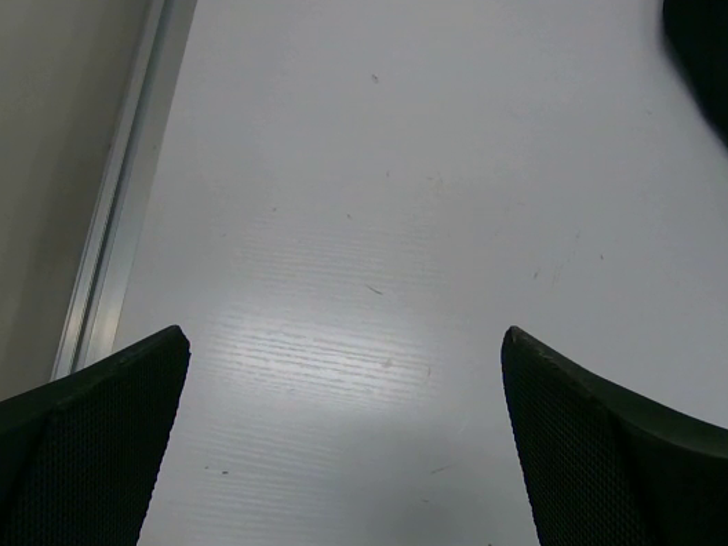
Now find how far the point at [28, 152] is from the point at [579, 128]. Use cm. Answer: ~41.8cm
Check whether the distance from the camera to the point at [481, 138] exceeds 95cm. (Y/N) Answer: N
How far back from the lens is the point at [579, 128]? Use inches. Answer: ~16.3in
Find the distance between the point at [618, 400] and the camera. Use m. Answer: ~0.093m
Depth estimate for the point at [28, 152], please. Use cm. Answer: ~40.2cm
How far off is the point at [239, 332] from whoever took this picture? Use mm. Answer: ~373mm
